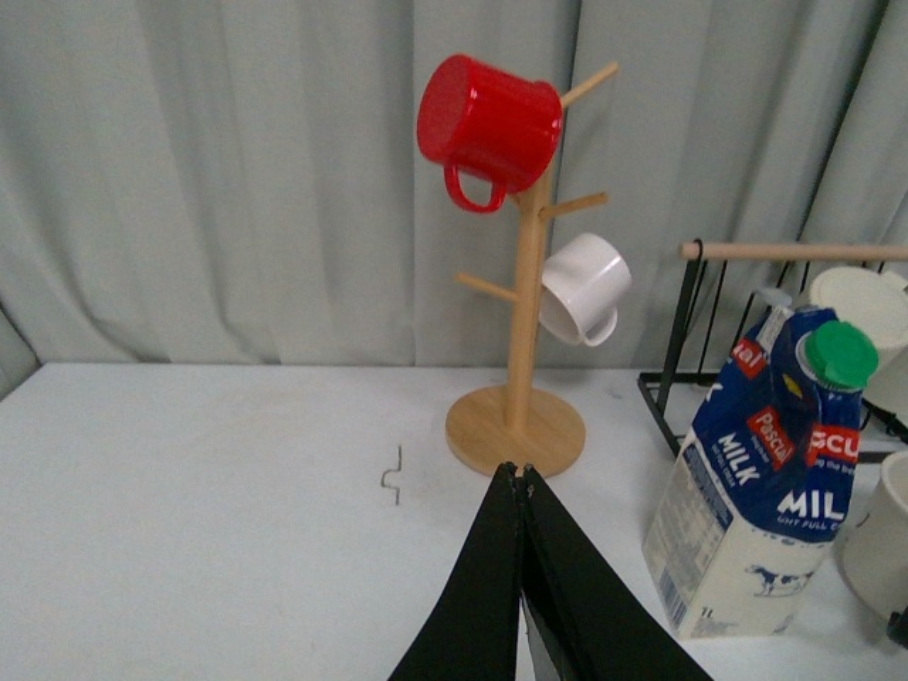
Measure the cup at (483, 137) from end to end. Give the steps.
Actual size ≈ 8.2 cm
Edges: (460, 206), (506, 73)
Size in the image = √((506 − 460)² + (206 − 73)²) = 141 px
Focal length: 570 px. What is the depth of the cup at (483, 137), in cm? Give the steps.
Depth = focal length × actual size / size in the image = 570 × 8.2 / 141 = 33.1 cm
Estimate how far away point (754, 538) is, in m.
0.285
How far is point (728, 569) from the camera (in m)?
0.303
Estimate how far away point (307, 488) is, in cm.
45.2
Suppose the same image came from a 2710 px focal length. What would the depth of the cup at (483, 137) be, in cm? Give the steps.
Depth = focal length × actual size / size in the image = 2710 × 8.2 / 141 = 157.6 cm
